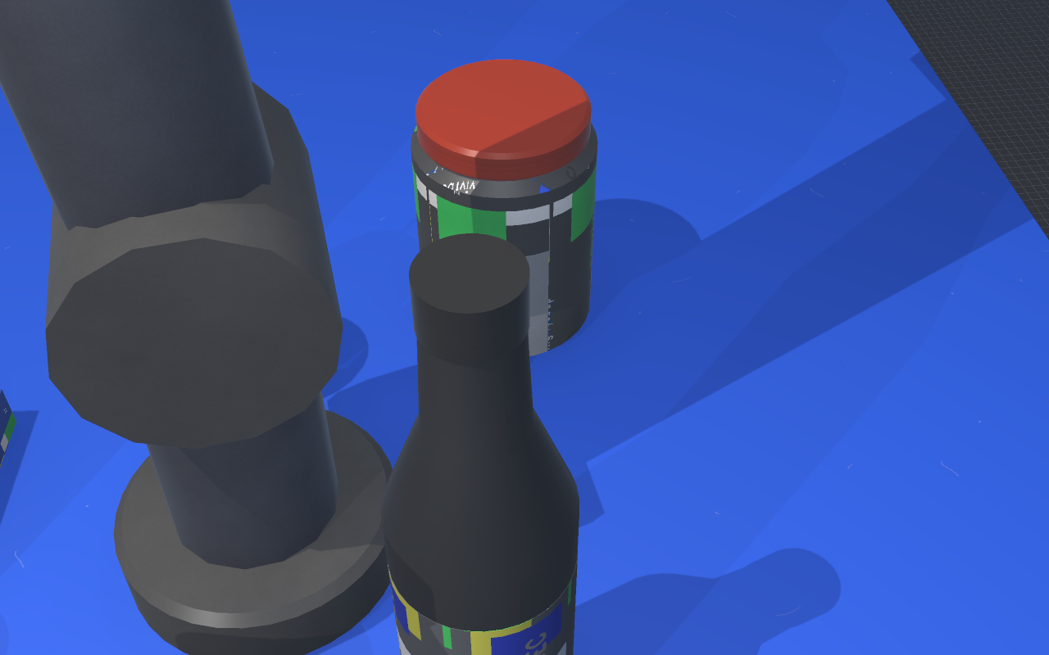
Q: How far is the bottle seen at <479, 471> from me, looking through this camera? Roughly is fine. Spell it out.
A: Thirty-two centimetres
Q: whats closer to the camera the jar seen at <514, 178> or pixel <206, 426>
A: Pixel <206, 426>
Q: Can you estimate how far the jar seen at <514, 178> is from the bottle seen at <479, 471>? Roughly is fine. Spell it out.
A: Twenty-two centimetres
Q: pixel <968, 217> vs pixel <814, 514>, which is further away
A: Pixel <968, 217>
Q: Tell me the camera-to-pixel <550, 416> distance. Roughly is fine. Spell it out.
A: Fifty-seven centimetres
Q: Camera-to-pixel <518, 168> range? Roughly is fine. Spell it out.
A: Fifty-one centimetres
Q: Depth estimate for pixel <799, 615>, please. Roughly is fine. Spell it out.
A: Forty-nine centimetres
